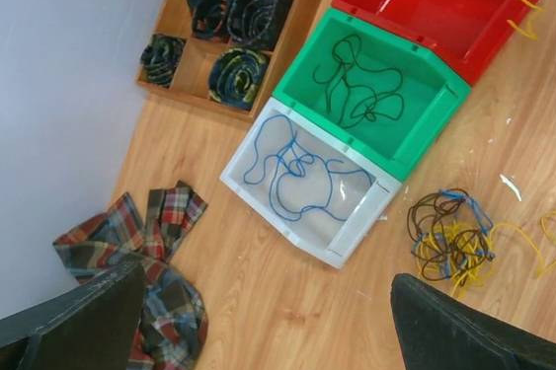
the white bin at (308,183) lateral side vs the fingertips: right
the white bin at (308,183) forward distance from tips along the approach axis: 31.3 cm
